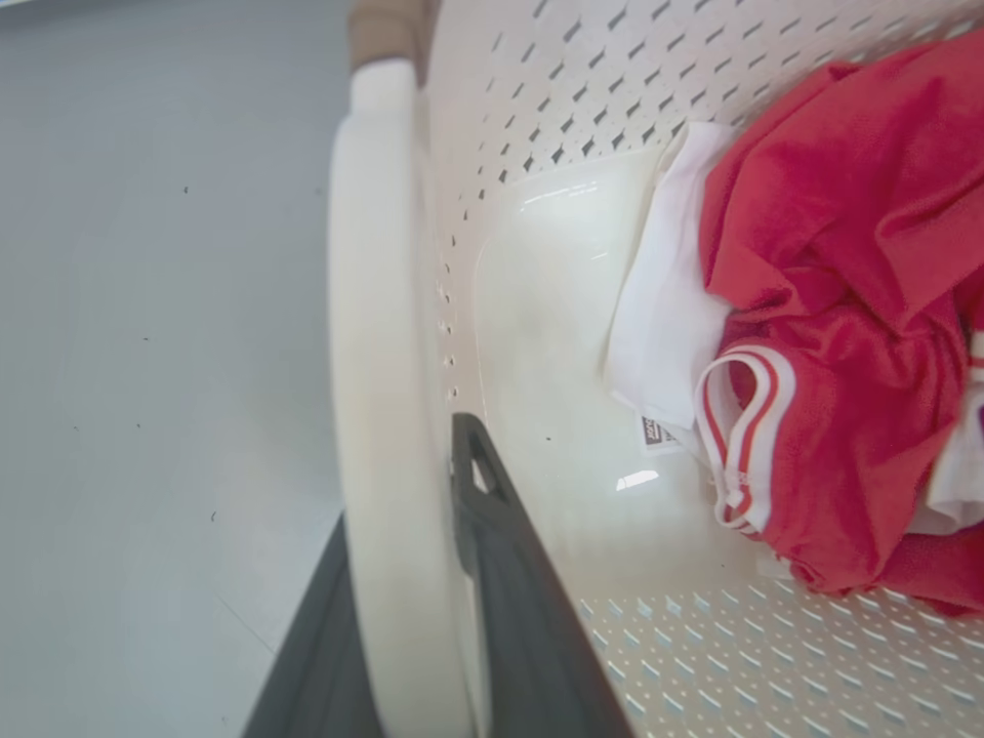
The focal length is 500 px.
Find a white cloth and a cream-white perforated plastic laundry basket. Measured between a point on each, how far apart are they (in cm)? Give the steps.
White cloth: at (668, 324), depth ≈ 19.8 cm
Cream-white perforated plastic laundry basket: at (495, 165), depth ≈ 17.2 cm
Offset across the image ≈ 8.9 cm
Depth offset = 19.8 - 17.2 = 2.6 cm
Distance = √(offset across the image² + depth offset²) = √(8.9² + 2.6²) = 9.3 cm
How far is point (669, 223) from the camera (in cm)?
19.8
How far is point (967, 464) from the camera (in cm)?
14.7
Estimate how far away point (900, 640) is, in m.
0.159
